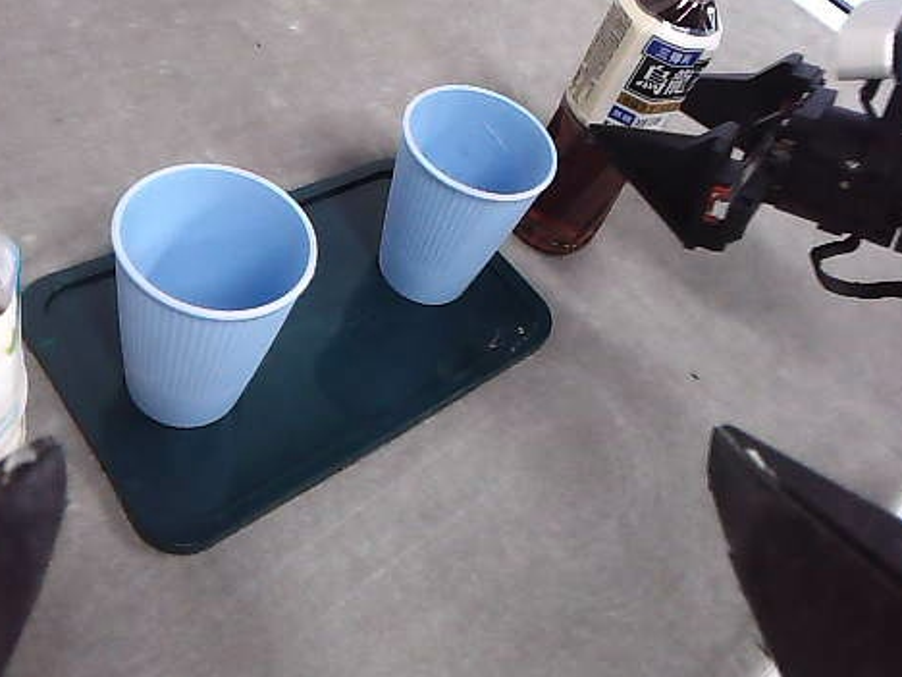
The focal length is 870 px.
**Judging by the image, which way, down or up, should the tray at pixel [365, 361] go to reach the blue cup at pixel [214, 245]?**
Up

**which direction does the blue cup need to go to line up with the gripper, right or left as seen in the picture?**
Right

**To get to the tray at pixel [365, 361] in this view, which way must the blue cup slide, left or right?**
Right

